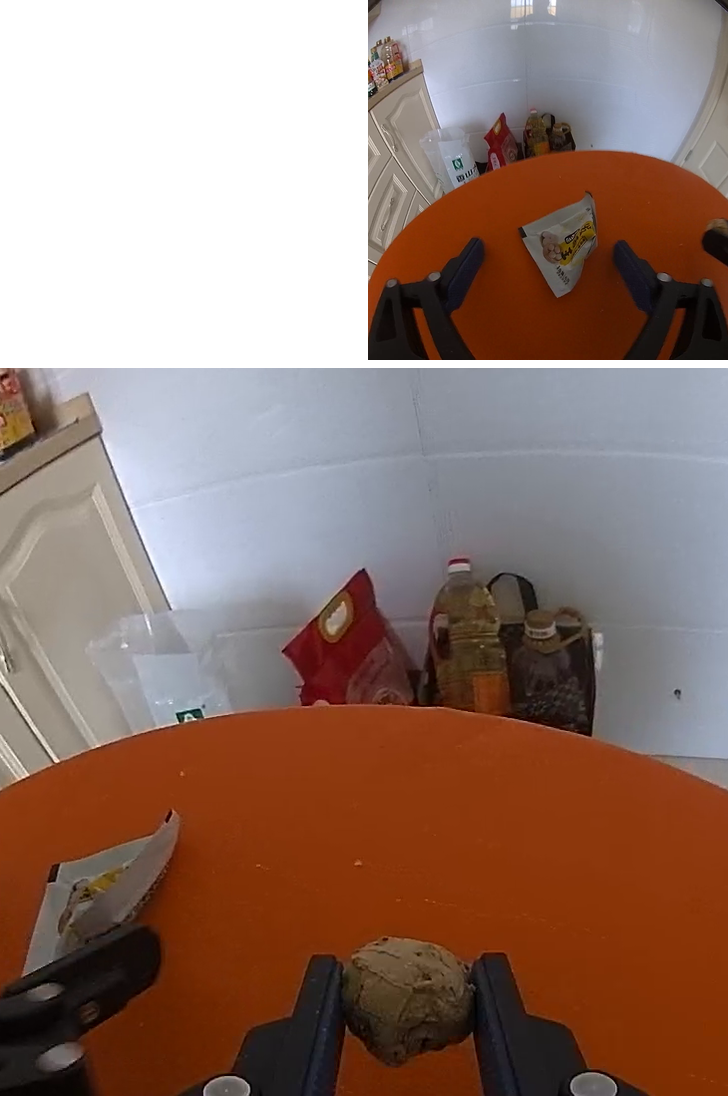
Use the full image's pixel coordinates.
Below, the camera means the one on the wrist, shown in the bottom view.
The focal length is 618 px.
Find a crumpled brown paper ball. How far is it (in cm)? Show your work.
Position in the image: (410, 999)
Opposite edges: (405, 938), (410, 1062)
Apparent span = √((410 − 405)² + (1062 − 938)²) = 124 px
Physical span ≈ 2.4 cm
Distance = focal length × physical span ÷ apparent span = 618 × 2.4 ÷ 124 = 12.0 cm
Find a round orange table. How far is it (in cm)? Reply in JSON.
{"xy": [714, 958], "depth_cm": 14.5}
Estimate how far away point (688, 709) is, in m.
1.030
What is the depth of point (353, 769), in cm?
21.3
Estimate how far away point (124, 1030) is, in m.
0.157
